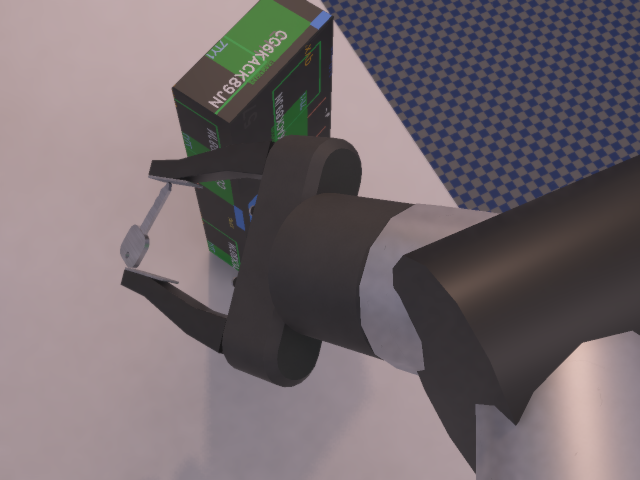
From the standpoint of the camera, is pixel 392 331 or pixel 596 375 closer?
pixel 596 375

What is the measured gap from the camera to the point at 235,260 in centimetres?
63.8

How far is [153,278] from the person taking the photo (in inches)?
19.19

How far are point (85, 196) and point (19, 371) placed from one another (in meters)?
0.14

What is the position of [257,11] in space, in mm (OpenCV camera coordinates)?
(-35, -127, 509)

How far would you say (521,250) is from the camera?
27.7 cm

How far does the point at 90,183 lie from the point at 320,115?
0.679ft

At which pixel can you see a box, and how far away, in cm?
(255, 103), 48.6 cm

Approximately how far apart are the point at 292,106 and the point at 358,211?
0.19m

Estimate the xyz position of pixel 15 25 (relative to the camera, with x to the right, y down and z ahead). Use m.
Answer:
(-0.252, -0.177, 0.754)

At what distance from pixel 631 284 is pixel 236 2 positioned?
1.856ft

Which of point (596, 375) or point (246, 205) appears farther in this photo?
point (246, 205)

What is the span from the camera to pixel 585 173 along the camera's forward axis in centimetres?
147.0

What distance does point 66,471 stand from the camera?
23.16 inches

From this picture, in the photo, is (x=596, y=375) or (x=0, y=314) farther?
(x=0, y=314)

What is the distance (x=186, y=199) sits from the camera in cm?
68.0

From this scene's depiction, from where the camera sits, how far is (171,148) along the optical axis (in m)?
0.70

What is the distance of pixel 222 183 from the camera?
543mm
